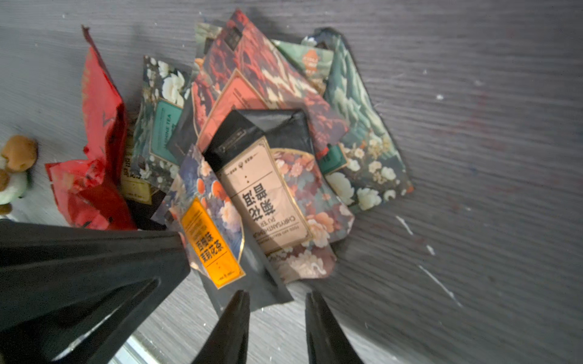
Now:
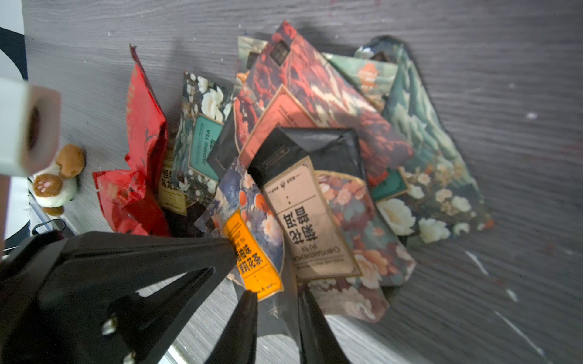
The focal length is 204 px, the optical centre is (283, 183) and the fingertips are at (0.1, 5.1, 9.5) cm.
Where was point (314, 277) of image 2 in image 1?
[273, 249]
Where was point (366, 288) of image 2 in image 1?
[318, 248]
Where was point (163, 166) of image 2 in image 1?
[124, 155]
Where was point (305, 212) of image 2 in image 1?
[263, 188]
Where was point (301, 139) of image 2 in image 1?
[257, 120]
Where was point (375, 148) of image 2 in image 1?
[317, 126]
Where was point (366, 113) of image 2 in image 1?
[309, 95]
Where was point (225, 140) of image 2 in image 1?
[184, 124]
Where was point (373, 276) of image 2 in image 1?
[323, 236]
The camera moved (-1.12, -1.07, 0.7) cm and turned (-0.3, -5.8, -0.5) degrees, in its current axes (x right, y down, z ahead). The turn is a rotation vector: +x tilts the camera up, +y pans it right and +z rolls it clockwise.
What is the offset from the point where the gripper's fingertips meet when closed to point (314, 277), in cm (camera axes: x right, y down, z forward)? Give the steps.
Match in image 1: (273, 249)
Lens distortion: small
Without the rotation = (273, 249) rotated by (0.3, 5.8, 0.5) degrees = (293, 248)
Parallax in y = 248 − 277 = -29 px
Pixels from centre = 248 − 183 = 65 px
Depth = (focal length × move down − pixels from centre × move ahead) / parallax = (204 × (-1.07) − 65 × 0.7) / (-29) = (-218.28 − 45.5) / (-29) = -263.78 / (-29) = 9.1 cm
Right of the camera ≈ 1.4 cm
Down from the camera ≈ 3.9 cm
Offset = (right, down, depth) − fingertips = (1.4, 3.9, 9.1) − (0.1, 5.1, 9.5) = (1.3, -1.2, -0.4) cm
Between the fingers? maybe
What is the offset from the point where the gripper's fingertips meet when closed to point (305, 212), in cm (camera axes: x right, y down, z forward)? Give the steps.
Match in image 1: (263, 188)
Lens distortion: small
Without the rotation = (263, 188) rotated by (0.3, 5.8, 0.5) degrees = (284, 187)
Parallax in y = 187 − 212 = -25 px
Pixels from centre = 187 − 183 = 4 px
Depth = (focal length × move down − pixels from centre × move ahead) / parallax = (204 × (-1.07) − 4 × 0.7) / (-25) = (-218.28 − 2.8) / (-25) = -221.08 / (-25) = 8.8 cm
Right of the camera = (x − centre x) × depth / focal length = (305 − 283) × 8.8 / 204 = 0.9 cm
Down from the camera = (y − centre y) × depth / focal length = (212 − 183) × 8.8 / 204 = 1.3 cm
Offset = (right, down, depth) − fingertips = (0.9, 1.3, 8.8) − (0.1, 5.1, 9.5) = (0.8, -3.8, -0.7) cm
Between the fingers? no
